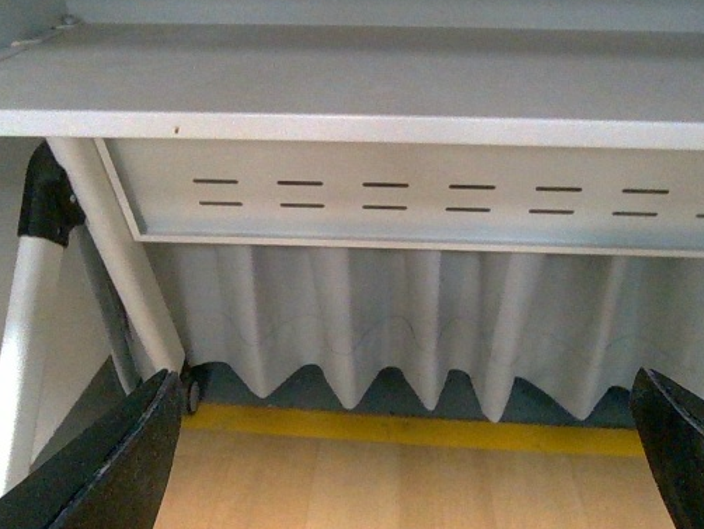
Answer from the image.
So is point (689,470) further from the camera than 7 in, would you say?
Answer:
no
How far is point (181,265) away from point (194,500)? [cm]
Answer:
approx. 29.7 cm
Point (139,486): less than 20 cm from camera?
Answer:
yes
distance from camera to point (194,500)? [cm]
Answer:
approx. 70.3 cm
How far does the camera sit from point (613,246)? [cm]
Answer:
approx. 64.4 cm
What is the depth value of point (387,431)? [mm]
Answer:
approx. 779 mm
